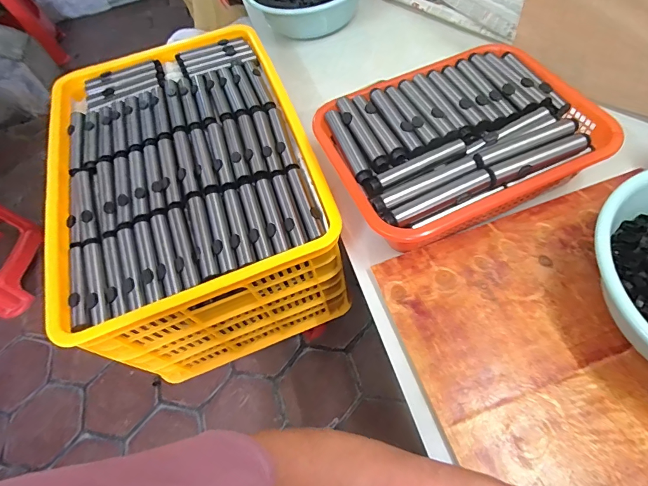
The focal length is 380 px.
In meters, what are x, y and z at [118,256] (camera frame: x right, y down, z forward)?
(-0.301, 0.019, 0.589)

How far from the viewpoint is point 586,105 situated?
1.790 ft

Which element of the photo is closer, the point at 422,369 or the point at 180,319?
the point at 422,369

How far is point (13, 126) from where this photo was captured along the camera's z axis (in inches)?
78.98

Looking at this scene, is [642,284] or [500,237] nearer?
[642,284]

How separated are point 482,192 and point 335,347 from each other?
31.34 inches

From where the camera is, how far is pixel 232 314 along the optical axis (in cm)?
64.1

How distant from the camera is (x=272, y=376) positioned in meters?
1.155

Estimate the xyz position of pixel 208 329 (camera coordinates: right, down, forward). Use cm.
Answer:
(-19.0, 14.3, 65.6)

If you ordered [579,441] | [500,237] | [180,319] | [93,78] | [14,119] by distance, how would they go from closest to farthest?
[579,441] < [500,237] < [180,319] < [93,78] < [14,119]

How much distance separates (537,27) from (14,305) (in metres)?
1.702

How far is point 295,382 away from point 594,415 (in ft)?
2.785

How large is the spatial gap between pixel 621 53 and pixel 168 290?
78.9 cm

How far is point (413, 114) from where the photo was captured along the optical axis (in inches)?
22.27

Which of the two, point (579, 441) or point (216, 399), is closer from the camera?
point (579, 441)

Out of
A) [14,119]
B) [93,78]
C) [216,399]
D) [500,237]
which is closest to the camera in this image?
[500,237]

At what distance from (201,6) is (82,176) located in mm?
1336

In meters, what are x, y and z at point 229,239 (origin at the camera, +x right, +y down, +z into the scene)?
(-0.136, -0.005, 0.566)

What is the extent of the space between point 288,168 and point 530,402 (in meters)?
0.472

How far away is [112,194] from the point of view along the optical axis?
2.099ft

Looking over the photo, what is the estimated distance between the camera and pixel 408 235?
486 mm

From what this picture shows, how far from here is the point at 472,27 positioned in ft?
2.763

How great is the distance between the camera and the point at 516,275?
501mm
